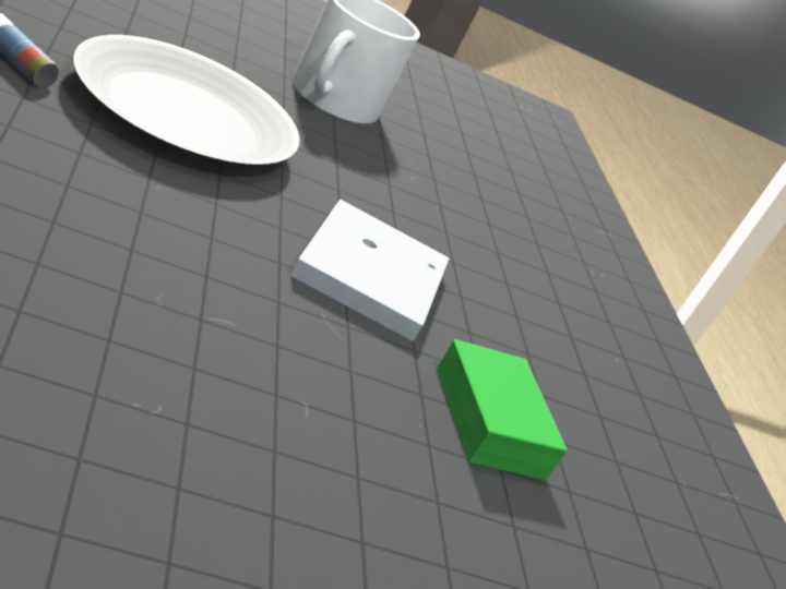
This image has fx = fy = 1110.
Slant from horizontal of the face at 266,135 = 26 deg
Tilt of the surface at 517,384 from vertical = 90 deg
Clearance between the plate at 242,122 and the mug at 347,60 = 5.9 cm
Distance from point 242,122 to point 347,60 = 14.1 cm
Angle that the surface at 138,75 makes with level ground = 3 deg
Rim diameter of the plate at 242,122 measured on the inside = 17.5 cm
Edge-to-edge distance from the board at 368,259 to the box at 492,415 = 2.8 cm
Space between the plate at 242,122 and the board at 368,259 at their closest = 5.2 cm
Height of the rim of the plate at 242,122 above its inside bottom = 1.5 cm
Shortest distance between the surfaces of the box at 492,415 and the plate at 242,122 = 21.0 cm
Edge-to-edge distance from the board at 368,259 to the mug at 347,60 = 17.3 cm
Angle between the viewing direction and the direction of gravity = 63 deg
